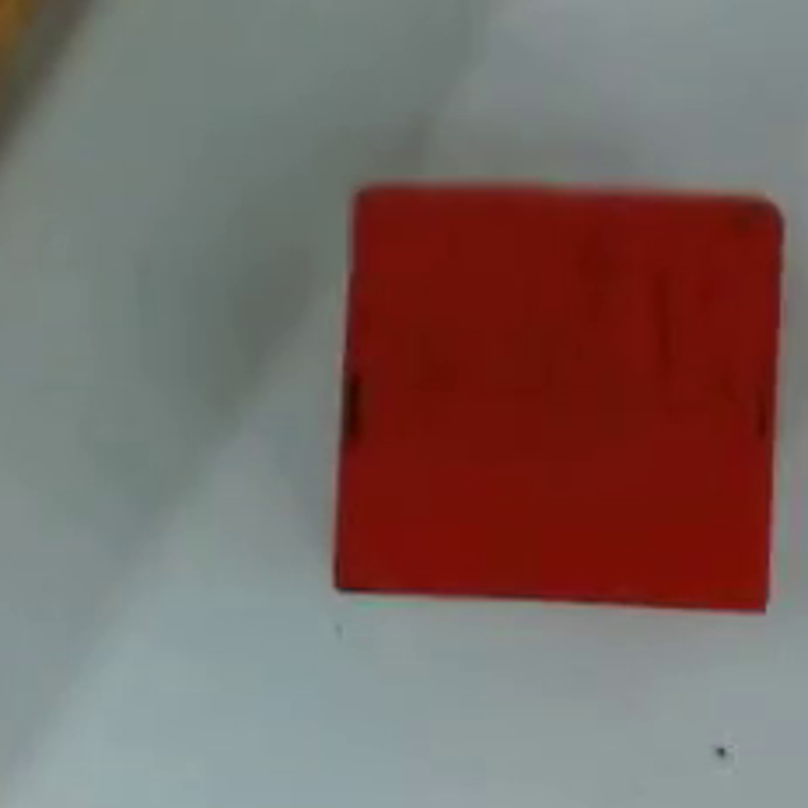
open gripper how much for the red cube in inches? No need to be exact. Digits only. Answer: 2
